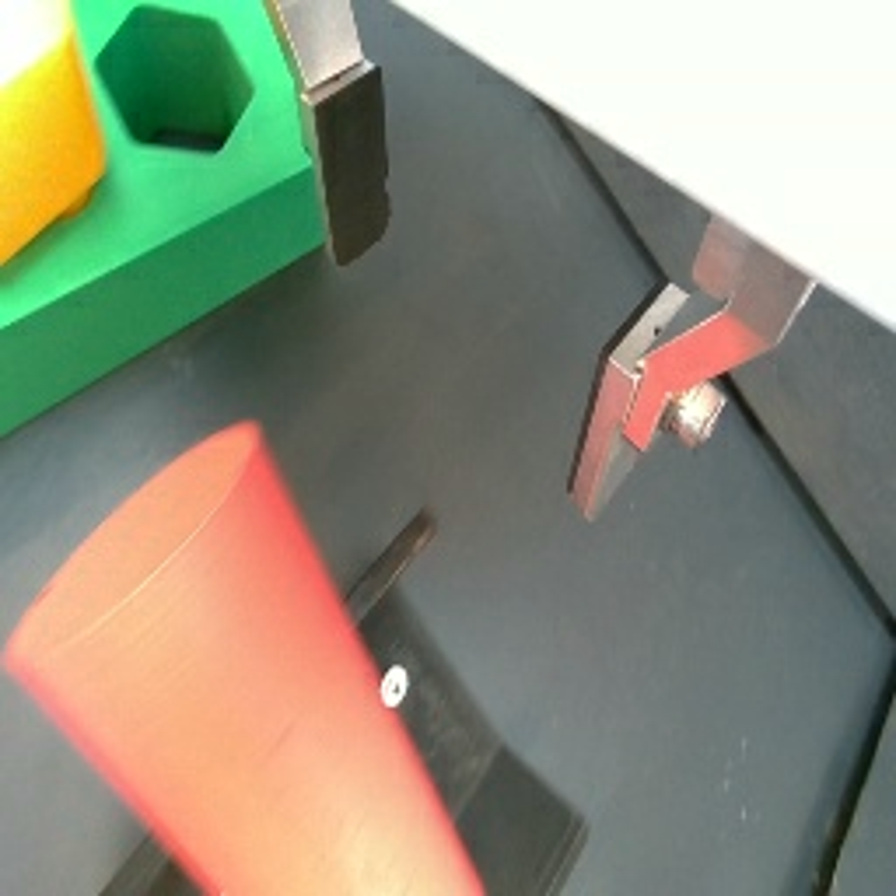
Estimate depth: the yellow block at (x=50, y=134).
14.8 cm.
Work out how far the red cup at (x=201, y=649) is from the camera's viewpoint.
10.1 cm.
